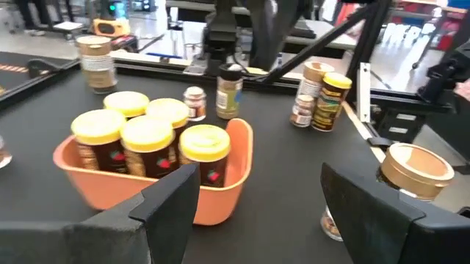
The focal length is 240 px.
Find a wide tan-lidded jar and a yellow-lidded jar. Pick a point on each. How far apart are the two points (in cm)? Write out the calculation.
Wide tan-lidded jar: pixel (415, 171), depth ≈ 22.9 cm
Yellow-lidded jar: pixel (147, 134), depth ≈ 23.6 cm
Offset across the image ≈ 26.4 cm
Depth offset = 23.6 - 22.9 = 0.7 cm
Total distance = sqrt(offset across the image^2 + depth offset^2) = sqrt(26.4^2 + 0.7^2) = 26.4 cm
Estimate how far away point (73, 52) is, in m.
3.157
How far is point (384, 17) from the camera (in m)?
0.524
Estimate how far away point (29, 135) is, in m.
0.385
